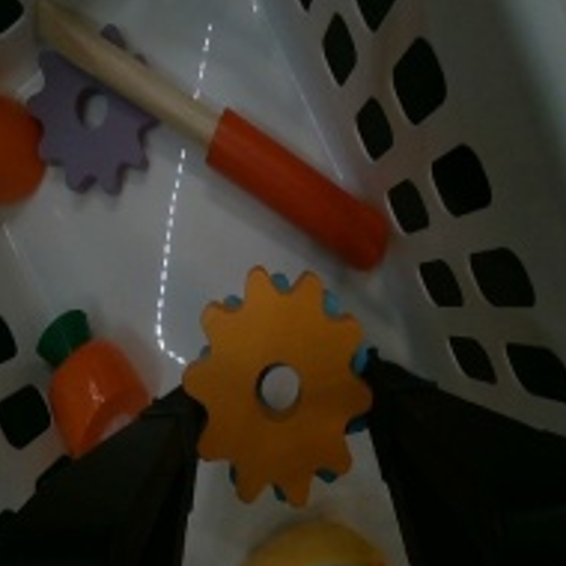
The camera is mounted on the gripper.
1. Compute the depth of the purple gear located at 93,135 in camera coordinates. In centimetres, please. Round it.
21 centimetres.
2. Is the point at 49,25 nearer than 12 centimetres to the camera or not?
No.
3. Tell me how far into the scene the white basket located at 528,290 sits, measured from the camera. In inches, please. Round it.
6 inches.
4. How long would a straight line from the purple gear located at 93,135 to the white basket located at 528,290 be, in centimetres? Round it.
18 centimetres.
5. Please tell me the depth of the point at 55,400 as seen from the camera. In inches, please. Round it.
7 inches.
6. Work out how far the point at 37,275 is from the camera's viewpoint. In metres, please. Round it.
0.22 metres.
